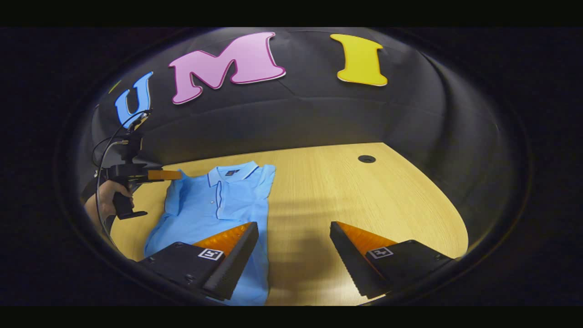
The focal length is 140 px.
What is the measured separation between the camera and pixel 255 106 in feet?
1.216

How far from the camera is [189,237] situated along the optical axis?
207 millimetres

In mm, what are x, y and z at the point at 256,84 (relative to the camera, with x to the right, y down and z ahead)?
(-104, -301, 301)

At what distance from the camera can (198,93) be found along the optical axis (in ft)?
0.912

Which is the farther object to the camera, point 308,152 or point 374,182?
point 308,152

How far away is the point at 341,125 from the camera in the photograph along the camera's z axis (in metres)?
0.441

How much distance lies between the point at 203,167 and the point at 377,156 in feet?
2.243

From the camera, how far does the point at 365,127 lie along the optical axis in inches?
17.38

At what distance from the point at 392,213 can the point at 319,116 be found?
0.389 metres

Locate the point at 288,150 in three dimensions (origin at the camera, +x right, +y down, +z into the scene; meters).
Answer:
(-0.014, -0.104, 0.516)

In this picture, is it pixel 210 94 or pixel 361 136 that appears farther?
pixel 361 136

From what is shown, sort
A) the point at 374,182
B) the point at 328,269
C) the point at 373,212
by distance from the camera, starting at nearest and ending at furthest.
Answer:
the point at 328,269 → the point at 373,212 → the point at 374,182

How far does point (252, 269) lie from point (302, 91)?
0.495 m

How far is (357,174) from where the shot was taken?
1.107 ft

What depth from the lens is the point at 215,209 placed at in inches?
11.45

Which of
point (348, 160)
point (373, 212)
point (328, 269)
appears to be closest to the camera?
point (328, 269)

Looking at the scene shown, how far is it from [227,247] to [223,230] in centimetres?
19.0

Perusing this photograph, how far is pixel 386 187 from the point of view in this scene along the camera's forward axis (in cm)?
27.1

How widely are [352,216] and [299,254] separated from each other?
0.125 m

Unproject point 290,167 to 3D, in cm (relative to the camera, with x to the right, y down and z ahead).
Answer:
(-0.4, -2.5, 41.2)

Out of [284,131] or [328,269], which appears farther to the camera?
[284,131]

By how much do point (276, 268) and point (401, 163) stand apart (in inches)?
18.90

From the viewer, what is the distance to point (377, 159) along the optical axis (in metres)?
0.385
